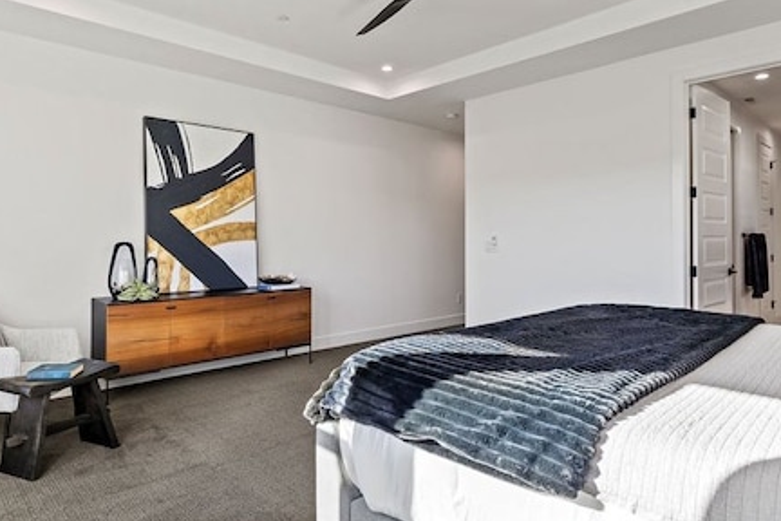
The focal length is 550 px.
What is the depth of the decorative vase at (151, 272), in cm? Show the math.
Opposite edges: (151, 255), (152, 292)
Actual size ≈ 29.8 cm
Size in the image = √((152 − 151)² + (292 − 255)²) = 37 px
Depth = focal length × actual size / size in the image = 550 × 29.8 / 37 = 443.0 cm
